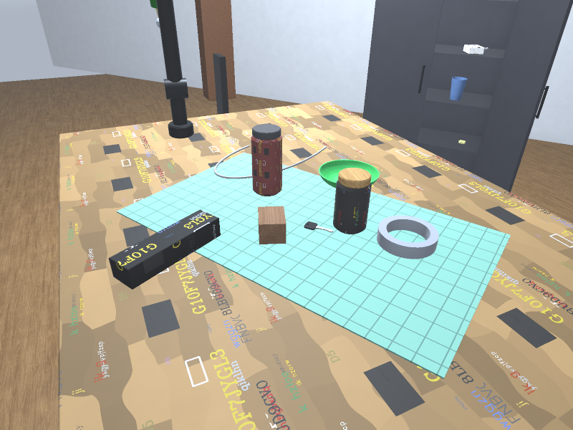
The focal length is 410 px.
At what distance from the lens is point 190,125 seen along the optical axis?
117.6cm

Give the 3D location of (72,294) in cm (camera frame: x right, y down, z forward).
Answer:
(-31.9, 11.9, 61.3)

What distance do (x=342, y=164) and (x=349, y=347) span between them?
1.743 ft

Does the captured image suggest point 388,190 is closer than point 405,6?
Yes

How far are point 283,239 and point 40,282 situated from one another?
4.184 feet

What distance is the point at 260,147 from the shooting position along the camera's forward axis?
2.684 ft

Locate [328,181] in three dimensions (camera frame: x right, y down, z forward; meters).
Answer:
(0.090, -0.071, 0.883)

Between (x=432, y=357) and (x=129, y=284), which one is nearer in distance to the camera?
(x=432, y=357)

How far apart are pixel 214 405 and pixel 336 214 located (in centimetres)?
39.8

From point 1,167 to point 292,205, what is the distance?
92.87 inches

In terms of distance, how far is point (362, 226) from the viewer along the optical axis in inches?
29.48

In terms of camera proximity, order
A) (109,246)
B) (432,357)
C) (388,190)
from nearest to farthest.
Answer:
1. (432,357)
2. (109,246)
3. (388,190)

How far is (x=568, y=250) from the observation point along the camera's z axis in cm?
72.6

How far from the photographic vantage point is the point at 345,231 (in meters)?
0.749

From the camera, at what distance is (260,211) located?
742 mm

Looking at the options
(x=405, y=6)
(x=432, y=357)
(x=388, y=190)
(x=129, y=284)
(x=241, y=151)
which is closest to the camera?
(x=432, y=357)

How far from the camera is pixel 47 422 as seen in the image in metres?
1.087

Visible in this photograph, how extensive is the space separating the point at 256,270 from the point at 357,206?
0.684ft

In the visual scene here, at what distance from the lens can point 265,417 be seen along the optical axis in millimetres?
449

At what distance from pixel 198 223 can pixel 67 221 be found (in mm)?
278

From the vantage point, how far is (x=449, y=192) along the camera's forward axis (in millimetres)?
911

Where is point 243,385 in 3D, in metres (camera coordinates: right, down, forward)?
(-0.051, 0.201, 0.483)

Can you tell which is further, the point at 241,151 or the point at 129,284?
the point at 241,151
